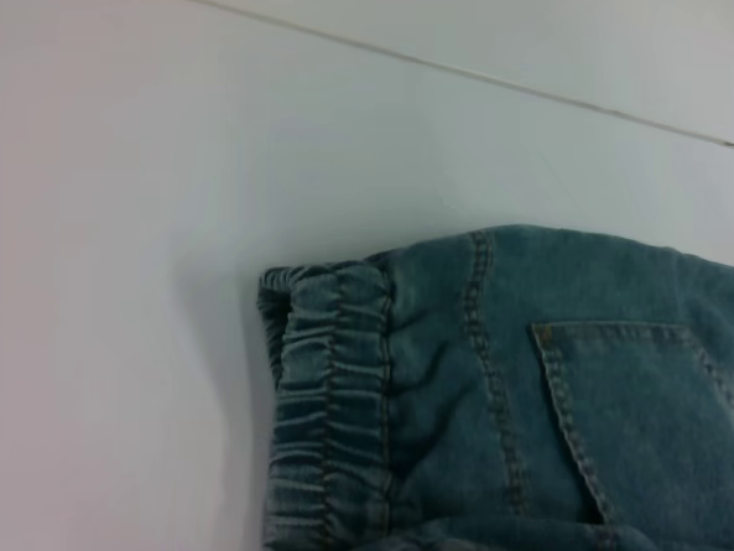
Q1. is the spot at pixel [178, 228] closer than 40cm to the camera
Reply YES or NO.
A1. YES

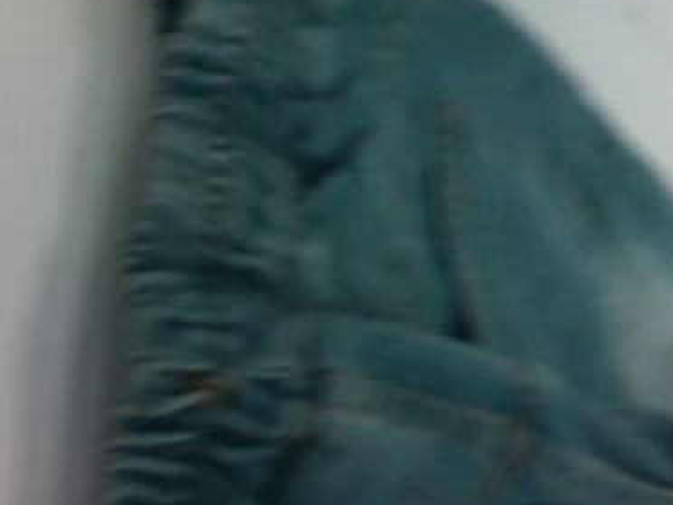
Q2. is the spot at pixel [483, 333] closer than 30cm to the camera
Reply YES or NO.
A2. NO

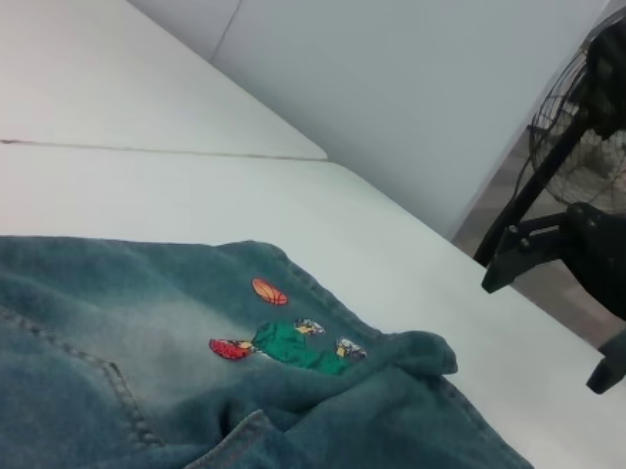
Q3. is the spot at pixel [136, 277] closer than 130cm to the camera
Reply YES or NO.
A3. YES

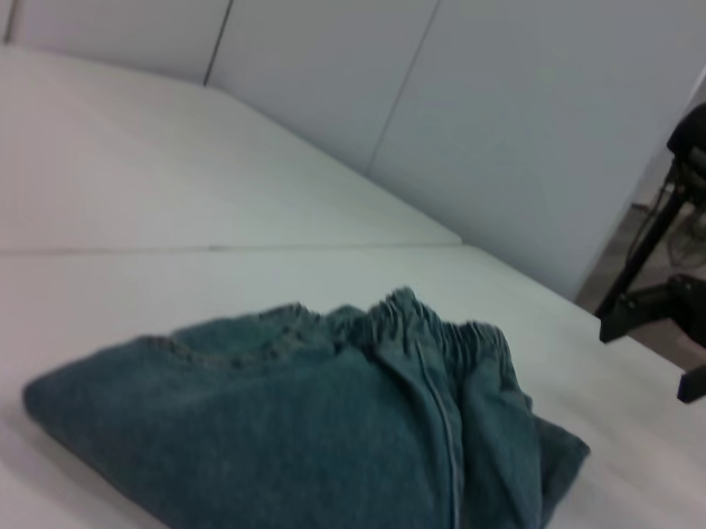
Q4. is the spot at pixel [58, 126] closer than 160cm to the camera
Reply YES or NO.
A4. YES

